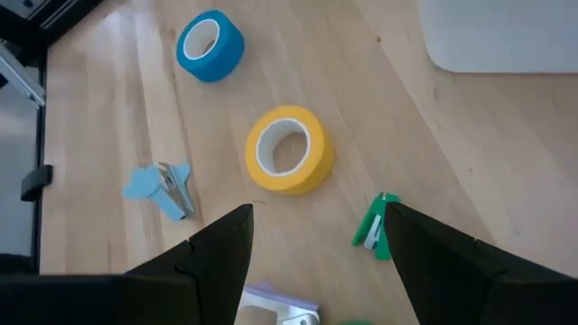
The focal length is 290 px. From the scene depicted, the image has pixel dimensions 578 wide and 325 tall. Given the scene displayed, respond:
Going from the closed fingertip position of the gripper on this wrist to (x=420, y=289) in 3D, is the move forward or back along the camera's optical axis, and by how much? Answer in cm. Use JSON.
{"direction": "back", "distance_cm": 2.7}

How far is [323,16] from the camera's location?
248 mm

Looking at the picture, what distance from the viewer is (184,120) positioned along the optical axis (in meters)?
0.288

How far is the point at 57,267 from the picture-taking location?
313 mm

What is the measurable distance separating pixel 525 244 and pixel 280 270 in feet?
0.478

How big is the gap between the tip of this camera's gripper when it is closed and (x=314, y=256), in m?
0.101

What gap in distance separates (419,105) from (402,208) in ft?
0.400

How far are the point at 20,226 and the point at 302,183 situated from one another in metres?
0.394

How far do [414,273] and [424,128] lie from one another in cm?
13.0

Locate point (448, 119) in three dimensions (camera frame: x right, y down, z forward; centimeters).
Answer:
(10.0, -2.9, 18.6)

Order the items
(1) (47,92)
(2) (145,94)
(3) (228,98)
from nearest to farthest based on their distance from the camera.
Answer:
(3) (228,98), (2) (145,94), (1) (47,92)

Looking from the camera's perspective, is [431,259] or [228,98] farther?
[228,98]

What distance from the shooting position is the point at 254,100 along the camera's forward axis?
25.7 cm

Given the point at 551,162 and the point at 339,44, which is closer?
the point at 551,162

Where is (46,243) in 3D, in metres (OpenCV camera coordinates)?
(-0.280, 0.090, 0.332)

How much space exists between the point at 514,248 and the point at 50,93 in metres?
0.560

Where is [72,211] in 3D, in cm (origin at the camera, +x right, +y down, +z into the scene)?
(-24.6, 5.3, 32.7)

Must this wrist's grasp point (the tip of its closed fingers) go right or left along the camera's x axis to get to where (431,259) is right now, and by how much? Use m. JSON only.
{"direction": "right", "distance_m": 0.026}

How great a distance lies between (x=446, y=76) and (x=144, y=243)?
0.282 metres

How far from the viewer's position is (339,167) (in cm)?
20.8

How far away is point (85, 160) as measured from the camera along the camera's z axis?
1.120 feet

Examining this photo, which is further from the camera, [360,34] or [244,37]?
[244,37]

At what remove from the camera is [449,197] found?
0.174 meters

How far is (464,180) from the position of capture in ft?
0.568

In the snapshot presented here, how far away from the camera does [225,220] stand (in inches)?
3.47

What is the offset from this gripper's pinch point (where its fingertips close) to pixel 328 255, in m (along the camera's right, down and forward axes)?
(0.015, 0.042, 0.087)

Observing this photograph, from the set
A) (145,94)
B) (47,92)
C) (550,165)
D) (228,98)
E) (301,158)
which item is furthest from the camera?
(47,92)
